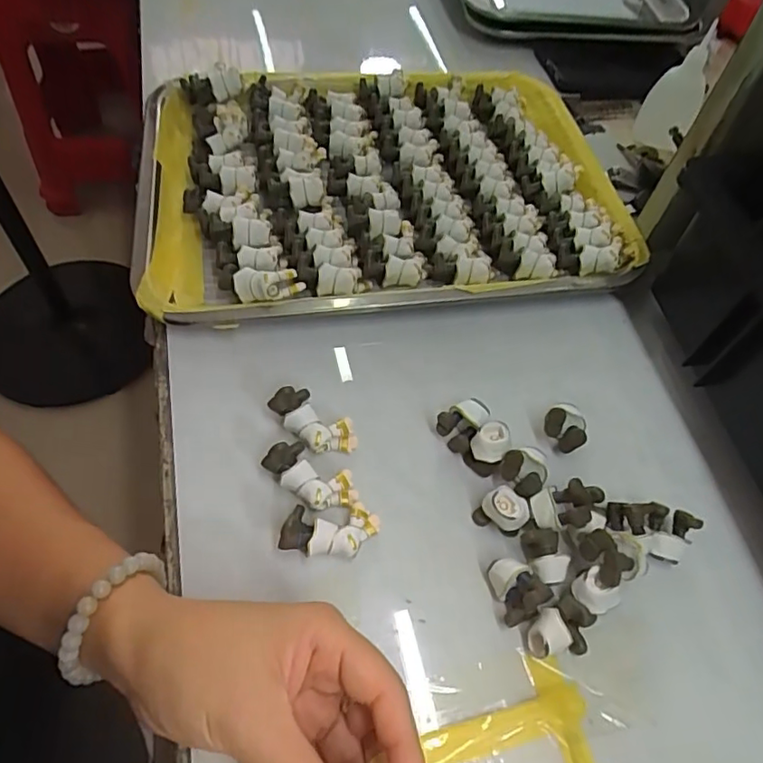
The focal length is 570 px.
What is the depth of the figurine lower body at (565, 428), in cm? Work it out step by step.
Opposite edges: (565, 403), (565, 454)
Real size ≈ 3.0 cm
Apparent size = 454 − 403 = 51 px
Distance = focal length × real size ÷ apparent size = 570 × 3.0 ÷ 51 = 33.5 cm
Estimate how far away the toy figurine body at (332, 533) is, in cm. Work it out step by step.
Opposite edges: (280, 531), (378, 531)
Real size ≈ 5.0 cm
Apparent size = 378 − 280 = 98 px
Distance = focal length × real size ÷ apparent size = 570 × 5.0 ÷ 98 = 29.1 cm
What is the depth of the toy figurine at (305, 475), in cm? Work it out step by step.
Opposite edges: (269, 448), (353, 504)
Real size ≈ 5.3 cm
Apparent size = √((353 − 269)² + (504 − 448)²) = 101 px
Distance = focal length × real size ÷ apparent size = 570 × 5.3 ÷ 101 = 29.9 cm
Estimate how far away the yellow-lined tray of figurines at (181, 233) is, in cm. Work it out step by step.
Opposite edges: (131, 262), (640, 230)
Real size ≈ 39.3 cm
Apparent size = √((640 − 131)² + (262 − 230)²) = 510 px
Distance = focal length × real size ÷ apparent size = 570 × 39.3 ÷ 510 = 43.9 cm
